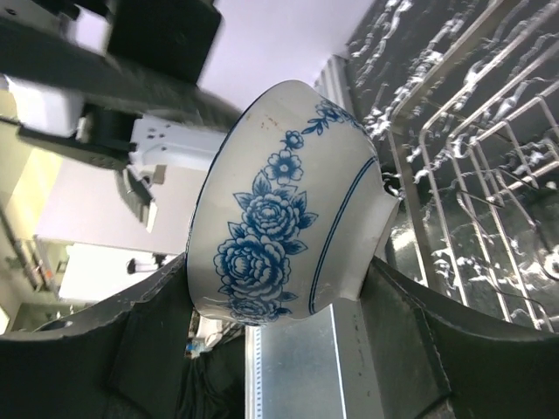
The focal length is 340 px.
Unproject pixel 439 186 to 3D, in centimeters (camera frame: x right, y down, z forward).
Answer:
(18.3, -3.1, 39.7)

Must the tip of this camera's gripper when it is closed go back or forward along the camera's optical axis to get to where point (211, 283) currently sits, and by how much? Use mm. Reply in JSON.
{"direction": "back", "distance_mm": 26}

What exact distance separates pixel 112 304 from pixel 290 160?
0.07 metres

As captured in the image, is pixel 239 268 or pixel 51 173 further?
pixel 51 173

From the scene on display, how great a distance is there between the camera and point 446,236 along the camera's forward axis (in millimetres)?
376

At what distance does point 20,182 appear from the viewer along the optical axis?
3491 millimetres

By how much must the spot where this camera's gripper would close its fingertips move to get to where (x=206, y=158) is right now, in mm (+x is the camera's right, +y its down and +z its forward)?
(-107, -97, 337)

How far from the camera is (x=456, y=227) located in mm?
367

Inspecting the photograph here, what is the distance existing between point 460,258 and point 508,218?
64 millimetres

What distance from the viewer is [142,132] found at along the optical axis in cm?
45.3

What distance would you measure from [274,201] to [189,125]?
0.05m

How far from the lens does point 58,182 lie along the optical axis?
2.19 metres

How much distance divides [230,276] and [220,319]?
0.04m

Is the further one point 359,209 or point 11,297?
point 11,297

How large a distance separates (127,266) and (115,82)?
3300 millimetres

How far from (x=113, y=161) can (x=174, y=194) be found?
83.82 inches

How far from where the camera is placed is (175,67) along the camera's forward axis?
0.17m

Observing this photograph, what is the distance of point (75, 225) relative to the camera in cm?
214.9

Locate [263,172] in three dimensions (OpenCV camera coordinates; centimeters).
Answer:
(-0.7, -1.4, 11.9)

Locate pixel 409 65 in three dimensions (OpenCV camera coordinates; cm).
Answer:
(18.1, -21.2, 48.6)

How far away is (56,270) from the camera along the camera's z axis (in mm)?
3035

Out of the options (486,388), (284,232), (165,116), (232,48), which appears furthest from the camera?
(232,48)

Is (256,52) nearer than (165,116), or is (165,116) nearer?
(165,116)

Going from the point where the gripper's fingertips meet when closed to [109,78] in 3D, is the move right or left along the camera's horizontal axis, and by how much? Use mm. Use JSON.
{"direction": "left", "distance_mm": 65}

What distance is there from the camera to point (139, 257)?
3149mm

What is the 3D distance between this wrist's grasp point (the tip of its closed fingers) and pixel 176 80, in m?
0.10

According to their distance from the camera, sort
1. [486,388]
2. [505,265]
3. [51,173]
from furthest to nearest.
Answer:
1. [51,173]
2. [505,265]
3. [486,388]
